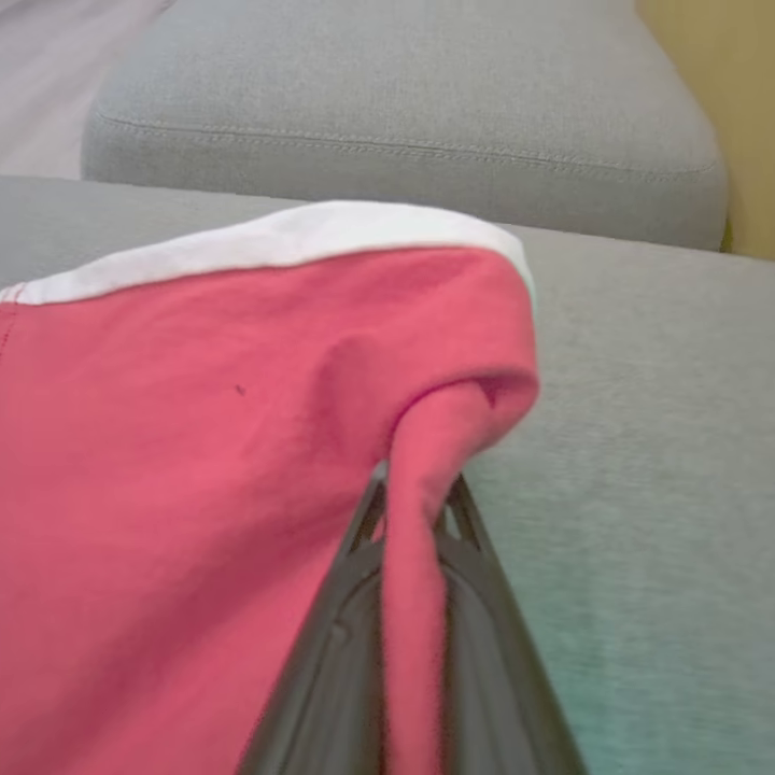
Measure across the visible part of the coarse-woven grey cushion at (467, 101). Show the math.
Physical span ≈ 50.1 cm
Edges: (120, 63), (711, 129)
Span in pixels = √((711 - 120)² + (129 - 63)²) = 595 px
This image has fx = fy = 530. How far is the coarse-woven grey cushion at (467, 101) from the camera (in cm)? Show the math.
Distance = focal length × physical span / span in pixels = 530 × 50.1 / 595 = 44.6 cm
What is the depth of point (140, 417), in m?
0.137
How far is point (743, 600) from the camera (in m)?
0.154
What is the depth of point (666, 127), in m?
0.429
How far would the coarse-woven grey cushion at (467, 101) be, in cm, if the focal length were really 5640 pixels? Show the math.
Distance = focal length × physical span / span in pixels = 5640 × 50.1 / 595 = 474.9 cm
